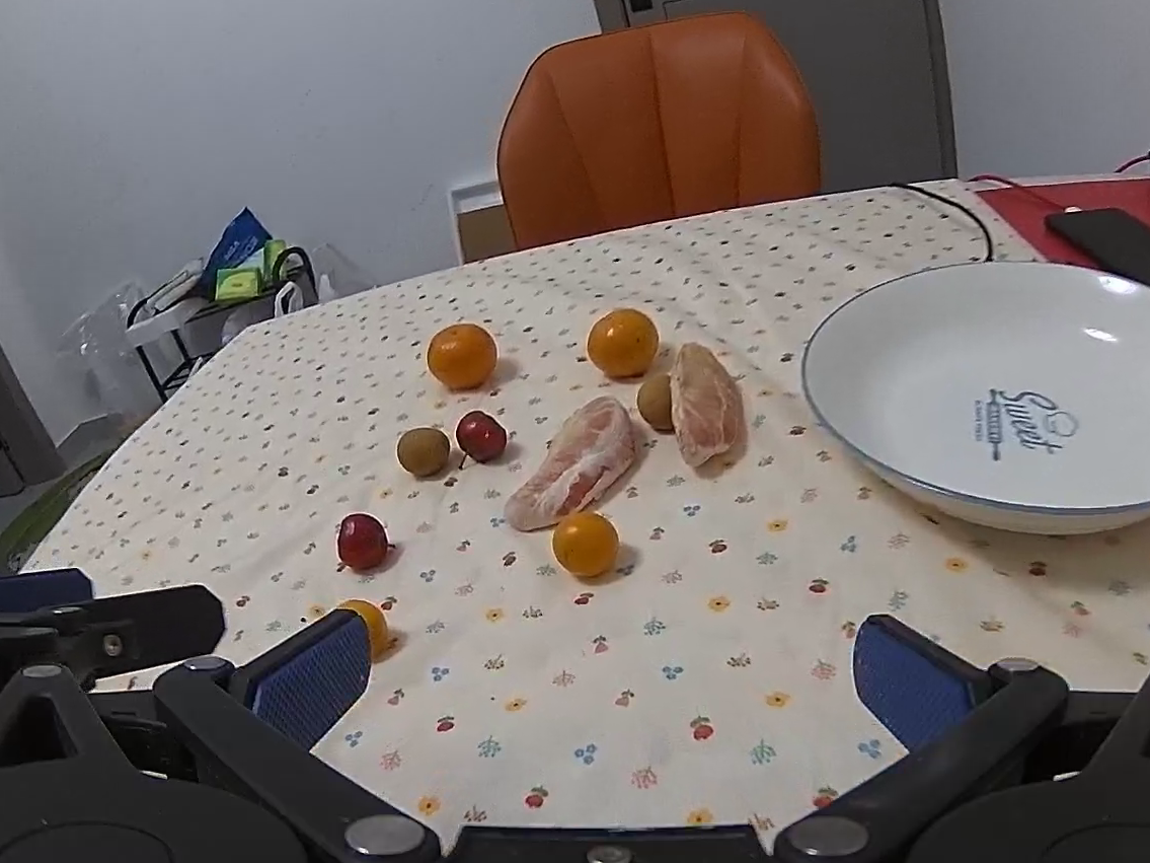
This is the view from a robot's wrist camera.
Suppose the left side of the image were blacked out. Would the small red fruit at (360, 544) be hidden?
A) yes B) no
A) yes
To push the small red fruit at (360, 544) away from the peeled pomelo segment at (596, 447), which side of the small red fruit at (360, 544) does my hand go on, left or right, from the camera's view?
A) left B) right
B) right
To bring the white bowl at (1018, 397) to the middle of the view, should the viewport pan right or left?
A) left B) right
B) right
